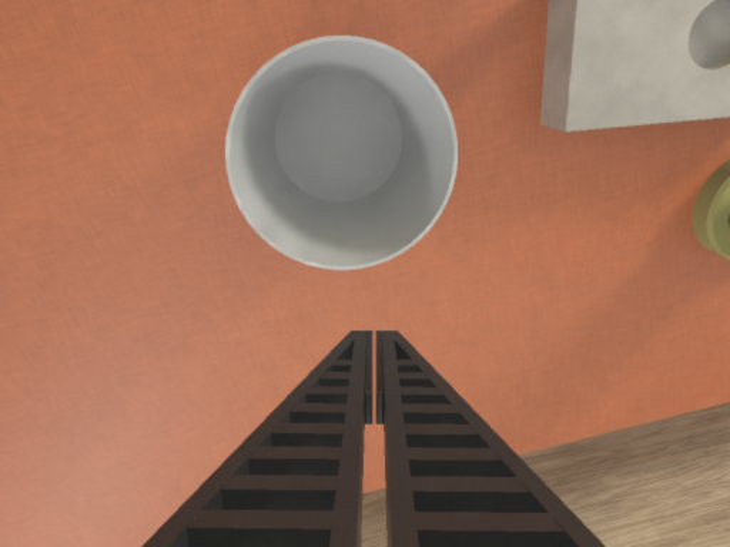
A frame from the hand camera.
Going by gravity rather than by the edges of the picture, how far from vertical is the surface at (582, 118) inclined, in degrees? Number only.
90
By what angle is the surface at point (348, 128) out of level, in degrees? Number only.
0
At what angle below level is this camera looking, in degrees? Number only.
66
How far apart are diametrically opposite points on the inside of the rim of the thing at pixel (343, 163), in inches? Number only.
5.0
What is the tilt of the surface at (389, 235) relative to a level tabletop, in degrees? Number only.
79
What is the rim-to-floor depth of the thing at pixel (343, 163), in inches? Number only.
3.3
